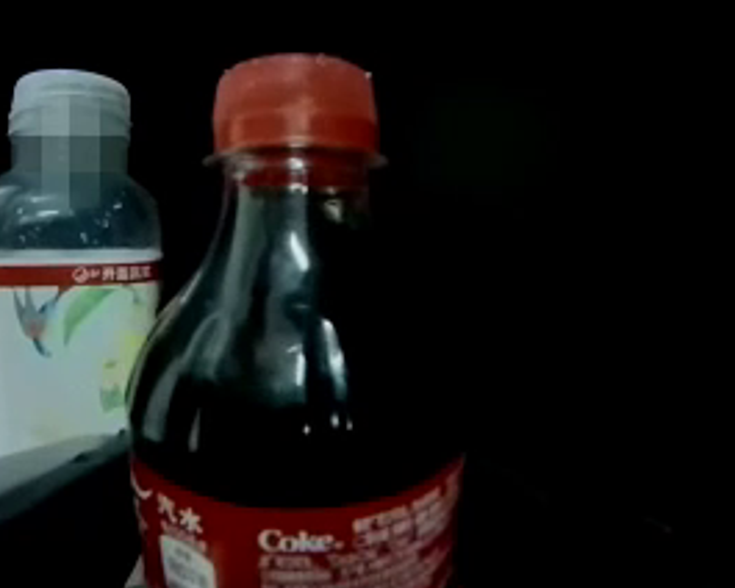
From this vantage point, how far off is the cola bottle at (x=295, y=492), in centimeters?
6 centimeters
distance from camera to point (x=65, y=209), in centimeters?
10 centimeters
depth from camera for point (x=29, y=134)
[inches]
4 inches
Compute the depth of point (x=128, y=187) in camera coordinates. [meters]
0.11 meters
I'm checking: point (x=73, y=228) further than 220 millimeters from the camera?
No
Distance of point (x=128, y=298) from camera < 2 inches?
No
